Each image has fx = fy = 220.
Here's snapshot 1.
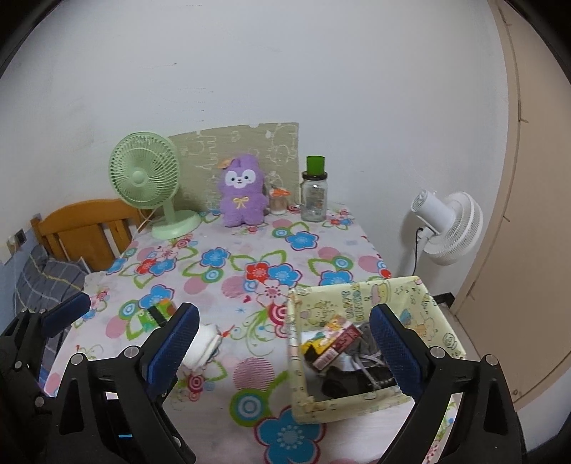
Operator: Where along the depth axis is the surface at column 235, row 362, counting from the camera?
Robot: 28.3 cm
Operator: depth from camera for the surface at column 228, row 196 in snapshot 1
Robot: 61.1 cm
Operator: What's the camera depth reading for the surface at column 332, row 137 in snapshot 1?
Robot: 64.1 cm
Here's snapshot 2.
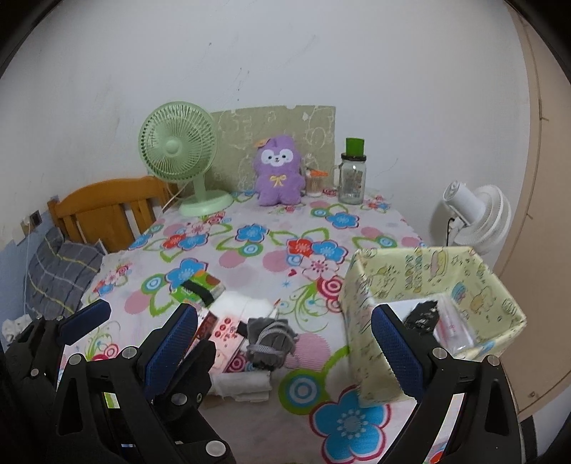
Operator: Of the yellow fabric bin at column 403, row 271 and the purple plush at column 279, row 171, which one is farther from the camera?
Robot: the purple plush
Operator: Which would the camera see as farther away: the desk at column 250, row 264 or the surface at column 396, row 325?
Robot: the desk at column 250, row 264
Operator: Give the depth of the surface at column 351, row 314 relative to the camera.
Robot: 22.6 cm
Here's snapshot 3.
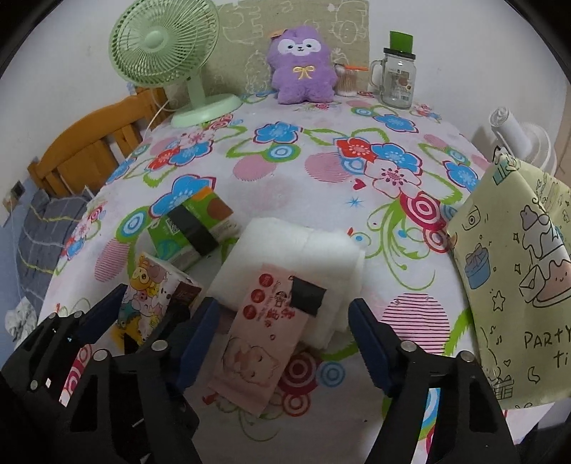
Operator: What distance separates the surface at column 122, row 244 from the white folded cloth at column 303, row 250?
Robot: 20.3 cm
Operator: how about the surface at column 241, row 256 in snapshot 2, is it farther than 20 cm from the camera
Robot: yes
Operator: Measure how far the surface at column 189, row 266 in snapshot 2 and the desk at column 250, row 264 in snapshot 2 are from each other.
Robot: 12.0 cm
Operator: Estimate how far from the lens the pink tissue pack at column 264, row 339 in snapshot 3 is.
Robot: 11.5 cm
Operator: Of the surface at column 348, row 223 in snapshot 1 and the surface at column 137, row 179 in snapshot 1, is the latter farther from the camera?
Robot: no
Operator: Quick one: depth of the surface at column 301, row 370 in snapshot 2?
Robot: 22.1 cm
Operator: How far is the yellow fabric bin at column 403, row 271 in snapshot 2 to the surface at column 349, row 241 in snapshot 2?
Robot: 20.0 cm
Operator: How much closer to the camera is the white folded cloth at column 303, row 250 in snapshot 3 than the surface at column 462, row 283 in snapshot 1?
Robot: 90.7 cm
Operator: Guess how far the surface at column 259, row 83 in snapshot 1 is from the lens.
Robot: 53.4 cm
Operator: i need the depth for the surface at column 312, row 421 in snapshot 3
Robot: 9.8 cm
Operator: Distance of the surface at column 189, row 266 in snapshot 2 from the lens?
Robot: 39.1 cm
